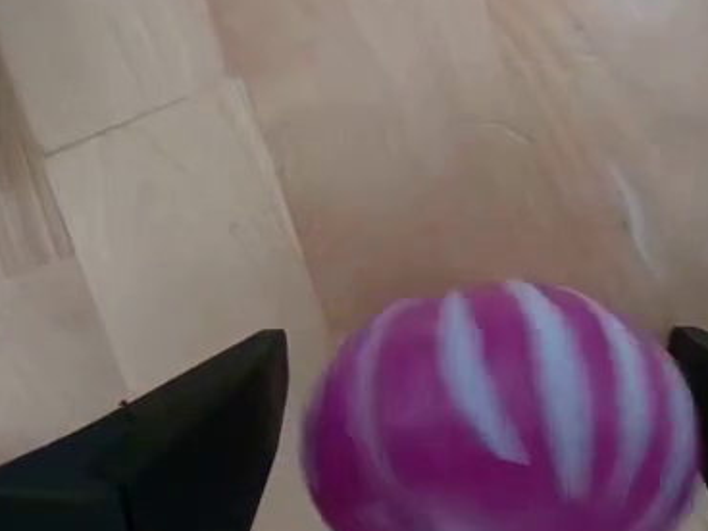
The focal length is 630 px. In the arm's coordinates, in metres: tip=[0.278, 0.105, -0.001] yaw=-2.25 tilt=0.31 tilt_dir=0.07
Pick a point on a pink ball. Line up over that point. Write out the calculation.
Pink ball: at (501, 455)
Where the gripper would land: (476, 353)
Error right in the picture ~ 0.008 m
Error up in the picture ~ -0.002 m
Picture right, in the arm's axes = (cos(yaw), sin(yaw)) = (cos(-2.25), sin(-2.25)) = (-0.628, -0.778)
Picture up, in the arm's axes = (-sin(yaw), cos(yaw)) = (0.778, -0.628)
Move = error right * picture right + error up * picture up = 0.008 * (-0.628, -0.778) + (-0.002) * (0.778, -0.628) = (-0.007, -0.005) m
Goal = tip + move = (0.278, 0.105) + (-0.007, -0.005) = (0.271, 0.100) m
Distance to move = sqrt((-0.007)**2 + (-0.005)**2) = 0.009 m
Already lined up (within 0.02 m)? 0.009 < 0.02, so yes
